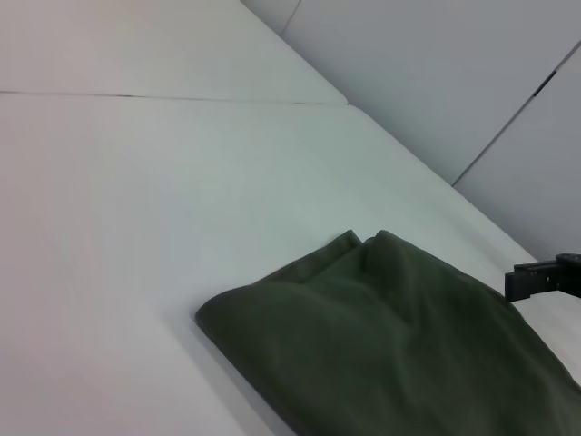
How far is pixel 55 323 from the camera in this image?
270mm

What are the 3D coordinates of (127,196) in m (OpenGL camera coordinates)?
(-0.107, 0.017, -0.378)

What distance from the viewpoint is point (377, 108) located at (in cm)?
90.8

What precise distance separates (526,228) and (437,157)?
6.70 inches

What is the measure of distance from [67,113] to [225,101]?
21.5cm

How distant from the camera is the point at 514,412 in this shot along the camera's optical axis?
1.211 ft

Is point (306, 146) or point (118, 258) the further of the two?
point (306, 146)

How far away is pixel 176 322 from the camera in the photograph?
1.025ft

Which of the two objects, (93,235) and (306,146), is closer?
(93,235)

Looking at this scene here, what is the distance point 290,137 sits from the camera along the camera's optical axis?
62.5 cm

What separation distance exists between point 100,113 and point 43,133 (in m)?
0.067

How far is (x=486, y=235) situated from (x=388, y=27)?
1.202 ft

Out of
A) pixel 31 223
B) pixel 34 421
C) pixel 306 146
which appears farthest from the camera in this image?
pixel 306 146

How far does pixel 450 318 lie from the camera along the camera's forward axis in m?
0.421

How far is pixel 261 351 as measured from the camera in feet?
1.000

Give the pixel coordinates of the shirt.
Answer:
(390, 345)

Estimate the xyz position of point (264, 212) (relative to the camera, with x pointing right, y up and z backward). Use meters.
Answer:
(-0.017, 0.008, -0.462)

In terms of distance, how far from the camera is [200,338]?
31.4 cm
